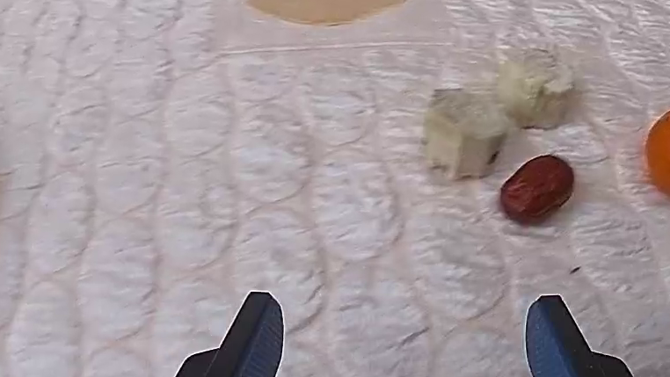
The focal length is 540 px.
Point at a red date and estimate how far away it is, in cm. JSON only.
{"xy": [533, 193], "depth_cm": 17.3}
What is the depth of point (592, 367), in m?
0.086
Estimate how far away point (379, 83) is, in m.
0.214
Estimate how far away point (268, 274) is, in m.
0.166
